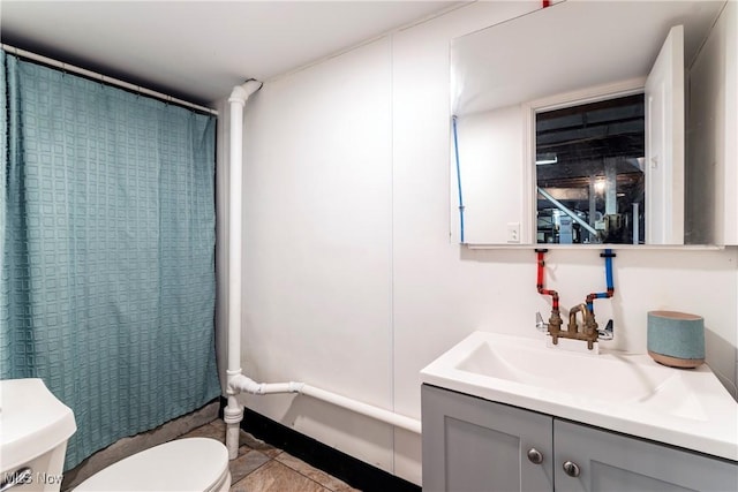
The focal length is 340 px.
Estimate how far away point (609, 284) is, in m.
1.093
